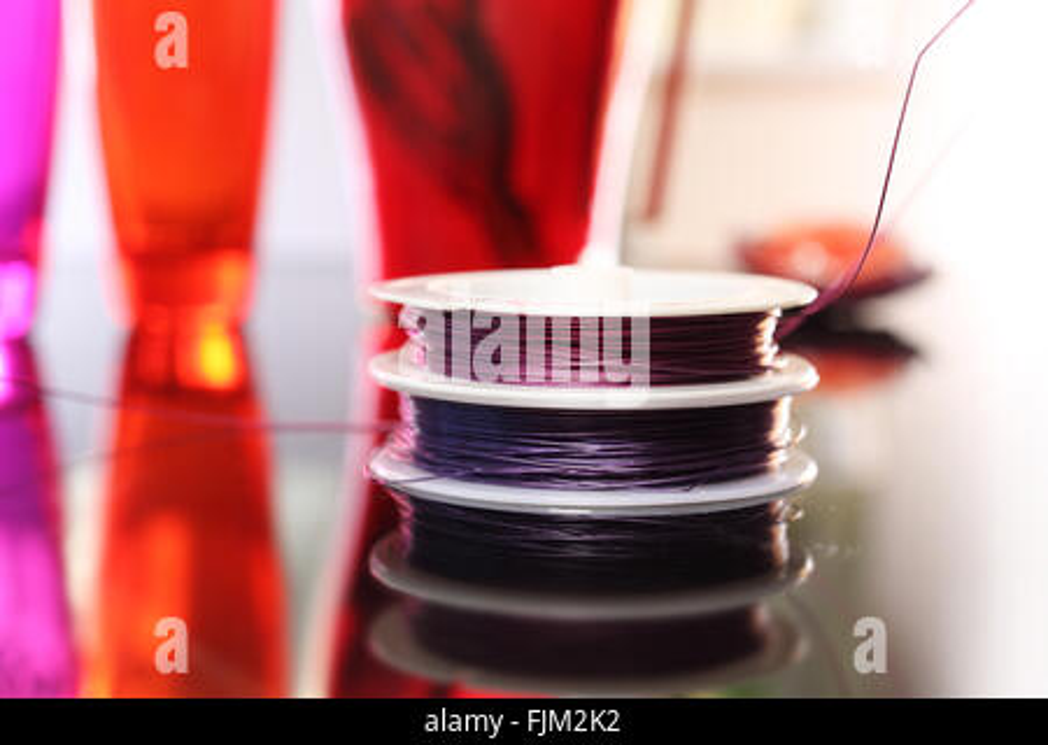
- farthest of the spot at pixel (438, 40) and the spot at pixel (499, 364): spot at pixel (438, 40)
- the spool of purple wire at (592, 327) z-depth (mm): 306
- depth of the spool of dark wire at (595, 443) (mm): 300
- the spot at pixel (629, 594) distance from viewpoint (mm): 271
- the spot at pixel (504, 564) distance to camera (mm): 282
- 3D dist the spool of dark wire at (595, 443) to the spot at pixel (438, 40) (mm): 124
